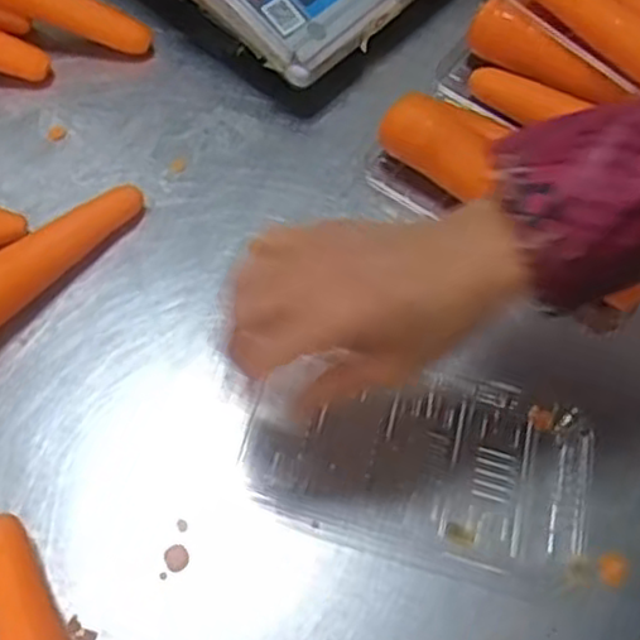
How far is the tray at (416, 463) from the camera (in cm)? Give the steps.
Edge pixels: (242, 441), (589, 490)
Actual size ≈ 21.3 cm
Apparent size = √((589 - 242)² + (490 - 441)²) = 350 px
Focal length ≈ 820 px
Depth = focal length · actual size / apparent size = 820 · 21.3 / 350 = 49.9 cm
